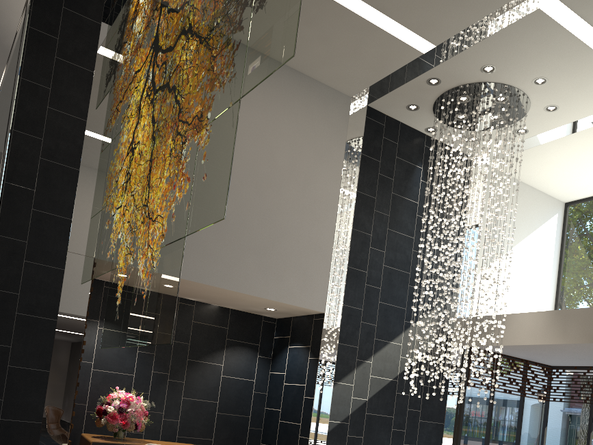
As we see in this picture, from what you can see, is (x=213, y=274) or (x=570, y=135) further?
(x=570, y=135)

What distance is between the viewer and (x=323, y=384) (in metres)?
8.01

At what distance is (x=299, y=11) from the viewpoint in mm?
2634

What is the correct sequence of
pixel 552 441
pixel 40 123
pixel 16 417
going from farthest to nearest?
pixel 552 441 > pixel 40 123 > pixel 16 417

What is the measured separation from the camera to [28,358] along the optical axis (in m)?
6.02

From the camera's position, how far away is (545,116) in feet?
29.7

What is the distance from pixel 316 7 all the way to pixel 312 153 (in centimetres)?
182

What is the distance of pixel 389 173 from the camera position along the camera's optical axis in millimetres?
9379

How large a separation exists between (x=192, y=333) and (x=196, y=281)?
4.92ft

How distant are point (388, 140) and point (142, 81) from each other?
5513 millimetres

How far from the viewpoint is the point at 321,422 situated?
7.87 m

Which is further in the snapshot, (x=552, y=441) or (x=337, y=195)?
(x=552, y=441)

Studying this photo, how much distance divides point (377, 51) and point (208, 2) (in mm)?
4803

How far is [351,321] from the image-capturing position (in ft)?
27.8

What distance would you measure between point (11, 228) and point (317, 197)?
4.00 metres

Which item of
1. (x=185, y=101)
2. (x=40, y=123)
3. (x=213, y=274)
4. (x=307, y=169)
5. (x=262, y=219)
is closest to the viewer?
(x=185, y=101)

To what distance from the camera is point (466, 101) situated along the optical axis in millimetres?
8611

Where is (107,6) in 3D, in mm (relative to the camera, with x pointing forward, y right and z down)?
(7384, -2123, -2338)

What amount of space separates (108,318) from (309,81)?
559 cm

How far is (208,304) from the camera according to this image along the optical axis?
8.70 meters

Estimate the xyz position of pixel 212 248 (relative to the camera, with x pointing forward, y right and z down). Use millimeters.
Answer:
(7486, -1048, 316)

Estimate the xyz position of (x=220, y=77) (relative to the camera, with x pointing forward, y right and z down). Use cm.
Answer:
(323, -38, -70)
